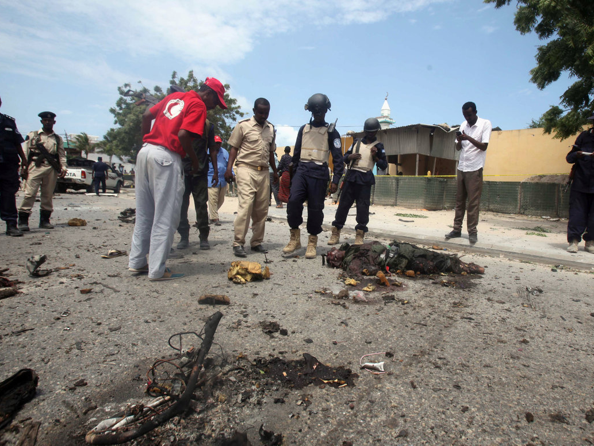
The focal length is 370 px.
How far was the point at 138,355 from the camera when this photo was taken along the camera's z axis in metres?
2.07

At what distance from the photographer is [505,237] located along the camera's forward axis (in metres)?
6.54

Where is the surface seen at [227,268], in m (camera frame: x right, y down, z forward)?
(-0.77, 0.50, 4.12)

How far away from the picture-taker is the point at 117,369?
1.93m

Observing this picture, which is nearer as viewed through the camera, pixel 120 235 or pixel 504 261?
pixel 504 261

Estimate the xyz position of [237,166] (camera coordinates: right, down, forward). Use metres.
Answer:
(-0.78, -0.75, 4.90)

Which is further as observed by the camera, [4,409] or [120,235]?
[120,235]

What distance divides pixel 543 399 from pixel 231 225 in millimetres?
6560

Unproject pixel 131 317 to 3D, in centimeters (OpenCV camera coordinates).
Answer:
(-115, 66, 261)

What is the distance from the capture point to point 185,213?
208 inches

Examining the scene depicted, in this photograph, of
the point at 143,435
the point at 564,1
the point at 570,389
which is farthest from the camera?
the point at 564,1

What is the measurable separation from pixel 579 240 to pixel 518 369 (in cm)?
440

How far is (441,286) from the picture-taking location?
3614mm

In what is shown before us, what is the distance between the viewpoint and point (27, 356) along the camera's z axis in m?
2.03

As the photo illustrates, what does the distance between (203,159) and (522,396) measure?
4.47 metres

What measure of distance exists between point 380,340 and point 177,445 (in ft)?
4.44

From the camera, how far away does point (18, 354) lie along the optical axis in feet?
6.72

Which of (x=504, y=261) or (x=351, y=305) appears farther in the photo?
(x=504, y=261)

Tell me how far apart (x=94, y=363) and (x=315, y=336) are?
49.7 inches

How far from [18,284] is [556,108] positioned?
13.6 metres

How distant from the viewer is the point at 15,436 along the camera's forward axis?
146 cm

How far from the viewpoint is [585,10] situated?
26.0ft

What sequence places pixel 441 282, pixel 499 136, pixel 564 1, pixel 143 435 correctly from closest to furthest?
pixel 143 435, pixel 441 282, pixel 564 1, pixel 499 136
